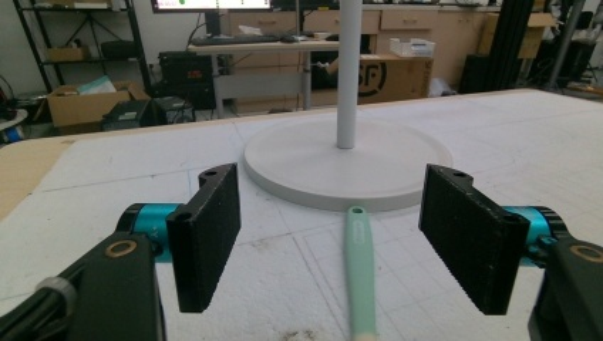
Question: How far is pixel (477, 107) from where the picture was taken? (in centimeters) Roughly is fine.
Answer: 50

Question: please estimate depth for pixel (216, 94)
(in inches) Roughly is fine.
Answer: 76

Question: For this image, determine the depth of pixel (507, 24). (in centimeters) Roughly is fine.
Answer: 132

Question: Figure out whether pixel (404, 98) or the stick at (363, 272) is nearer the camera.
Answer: stick at (363, 272)

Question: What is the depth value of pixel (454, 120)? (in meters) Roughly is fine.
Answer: 0.44

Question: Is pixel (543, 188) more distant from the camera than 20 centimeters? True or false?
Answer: True

